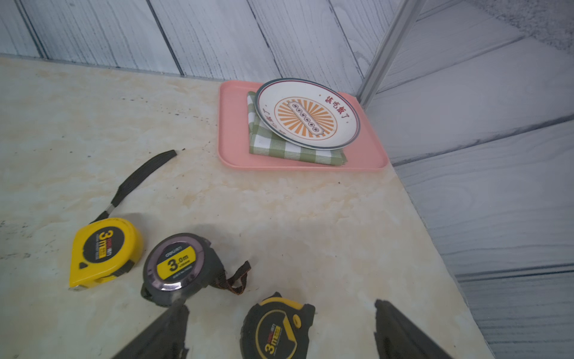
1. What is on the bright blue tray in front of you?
The tray is pink, not blue; it holds a plate and a cloth.
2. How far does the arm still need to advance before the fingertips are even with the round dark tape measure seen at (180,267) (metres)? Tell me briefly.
Around 0.071 m to go.
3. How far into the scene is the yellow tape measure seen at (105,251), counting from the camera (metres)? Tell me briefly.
Looks like 0.194 m.
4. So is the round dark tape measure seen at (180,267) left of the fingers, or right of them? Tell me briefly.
From what I can see, left.
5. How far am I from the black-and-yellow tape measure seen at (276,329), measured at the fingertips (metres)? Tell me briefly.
About 0.101 m from the black-and-yellow tape measure seen at (276,329).
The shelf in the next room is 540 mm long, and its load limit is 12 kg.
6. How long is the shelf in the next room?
540 mm
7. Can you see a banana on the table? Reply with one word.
No
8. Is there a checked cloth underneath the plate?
Yes, a checked cloth lies partly under the plate.
